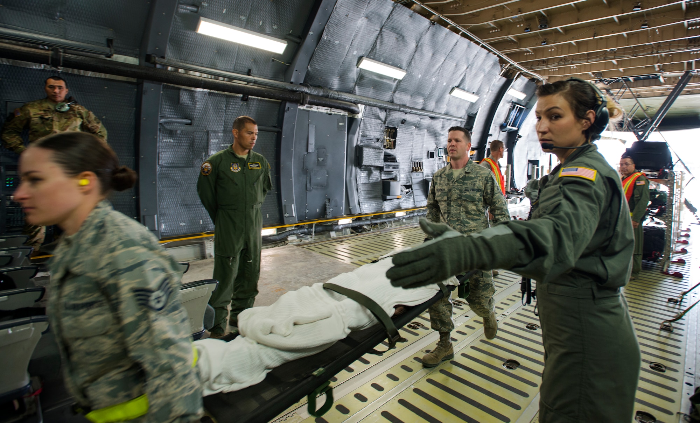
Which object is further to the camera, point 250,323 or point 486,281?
point 486,281

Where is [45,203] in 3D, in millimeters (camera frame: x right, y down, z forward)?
(-1028, -28, 1058)

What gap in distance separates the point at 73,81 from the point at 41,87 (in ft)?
1.07

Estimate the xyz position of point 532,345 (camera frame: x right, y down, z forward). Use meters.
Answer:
(1.82, 1.34, 3.12)

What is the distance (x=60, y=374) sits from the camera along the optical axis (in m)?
2.40

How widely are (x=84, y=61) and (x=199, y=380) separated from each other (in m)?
4.27

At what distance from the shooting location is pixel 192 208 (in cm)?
512

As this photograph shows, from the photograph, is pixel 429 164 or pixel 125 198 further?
pixel 429 164

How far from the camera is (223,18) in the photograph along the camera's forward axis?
464 centimetres

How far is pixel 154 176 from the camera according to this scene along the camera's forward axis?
4652 mm

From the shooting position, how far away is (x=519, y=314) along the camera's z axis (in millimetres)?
3805

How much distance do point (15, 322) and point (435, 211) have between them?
10.9 feet

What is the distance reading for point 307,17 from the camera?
5352mm

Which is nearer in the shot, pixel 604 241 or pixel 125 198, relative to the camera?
pixel 604 241

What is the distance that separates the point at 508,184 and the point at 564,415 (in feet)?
38.9

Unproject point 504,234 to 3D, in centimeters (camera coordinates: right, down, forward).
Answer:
(46, 7, 94)

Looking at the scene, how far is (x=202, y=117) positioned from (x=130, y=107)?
970 mm

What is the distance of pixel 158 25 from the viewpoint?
407 cm

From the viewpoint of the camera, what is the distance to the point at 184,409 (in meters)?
1.07

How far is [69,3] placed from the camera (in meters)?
3.66

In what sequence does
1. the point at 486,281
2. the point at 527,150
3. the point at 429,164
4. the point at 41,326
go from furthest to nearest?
the point at 527,150 > the point at 429,164 > the point at 486,281 > the point at 41,326

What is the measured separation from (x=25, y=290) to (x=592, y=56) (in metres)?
13.5

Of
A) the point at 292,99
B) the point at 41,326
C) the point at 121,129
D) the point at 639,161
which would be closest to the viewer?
the point at 41,326
